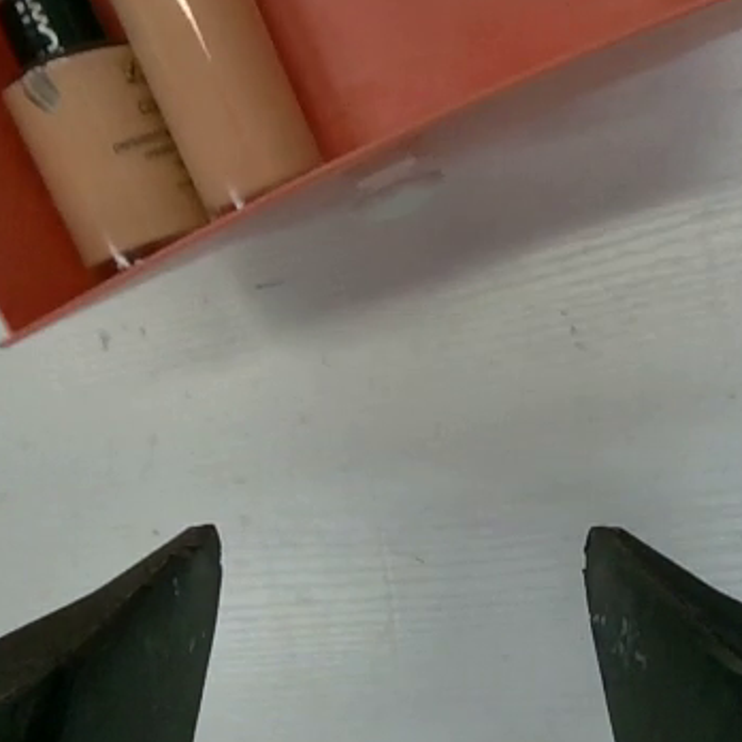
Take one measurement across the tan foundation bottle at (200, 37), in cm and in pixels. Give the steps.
True size ≈ 2.9 cm
Edge pixels: (144, 62), (260, 12)
Size in the image = sqrt((260 - 144)^2 + (62 - 12)^2) = 126 px
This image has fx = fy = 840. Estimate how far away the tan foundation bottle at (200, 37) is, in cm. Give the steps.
Distance from the camera = focal length * true size / size in the image = 840 * 2.9 / 126 = 19.3 cm
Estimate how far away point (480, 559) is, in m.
0.258
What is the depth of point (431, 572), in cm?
26.2
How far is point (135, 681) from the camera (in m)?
0.105
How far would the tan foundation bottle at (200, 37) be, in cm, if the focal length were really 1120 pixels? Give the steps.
Distance from the camera = focal length * true size / size in the image = 1120 * 2.9 / 126 = 25.8 cm
